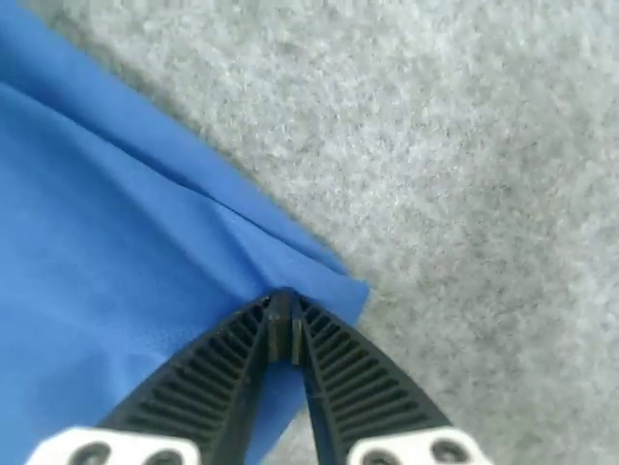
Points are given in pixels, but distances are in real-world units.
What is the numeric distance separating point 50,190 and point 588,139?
16.3 cm

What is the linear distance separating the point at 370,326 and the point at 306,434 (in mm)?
39

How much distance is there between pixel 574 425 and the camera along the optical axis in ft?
0.510

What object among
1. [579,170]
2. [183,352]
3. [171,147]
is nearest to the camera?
[183,352]

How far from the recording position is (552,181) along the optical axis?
0.468 feet

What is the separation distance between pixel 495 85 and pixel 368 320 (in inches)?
3.27

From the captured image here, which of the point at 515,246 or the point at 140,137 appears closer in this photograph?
the point at 140,137

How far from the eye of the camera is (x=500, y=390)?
5.88 inches

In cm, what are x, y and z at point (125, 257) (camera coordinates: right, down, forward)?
(-5.5, 0.7, 12.4)

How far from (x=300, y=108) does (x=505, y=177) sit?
0.226ft

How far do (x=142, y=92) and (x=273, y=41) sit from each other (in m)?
0.039

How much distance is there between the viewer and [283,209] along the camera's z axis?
13.1 centimetres

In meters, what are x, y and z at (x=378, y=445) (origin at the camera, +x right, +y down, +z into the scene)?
(0.010, 0.036, 0.073)

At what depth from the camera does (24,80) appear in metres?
0.114

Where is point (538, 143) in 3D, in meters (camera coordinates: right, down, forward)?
(0.070, -0.029, 0.140)

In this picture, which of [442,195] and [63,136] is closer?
[63,136]

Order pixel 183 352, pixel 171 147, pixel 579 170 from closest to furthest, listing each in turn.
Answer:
pixel 183 352 < pixel 171 147 < pixel 579 170

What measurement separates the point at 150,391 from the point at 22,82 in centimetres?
8.7

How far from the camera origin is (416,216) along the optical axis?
0.138m

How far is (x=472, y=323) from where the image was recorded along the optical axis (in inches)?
5.71

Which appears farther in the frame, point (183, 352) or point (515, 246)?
point (515, 246)

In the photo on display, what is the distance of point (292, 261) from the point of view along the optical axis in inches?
5.04

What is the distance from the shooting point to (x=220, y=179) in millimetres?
124
